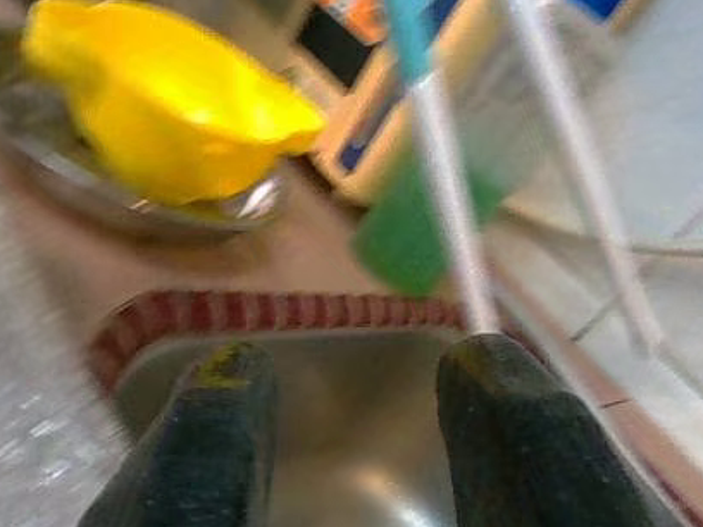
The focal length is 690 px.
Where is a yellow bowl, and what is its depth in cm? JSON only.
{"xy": [188, 121], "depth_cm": 29.5}
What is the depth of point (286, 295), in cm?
34.7
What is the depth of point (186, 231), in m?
0.32
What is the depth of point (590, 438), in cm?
6.8
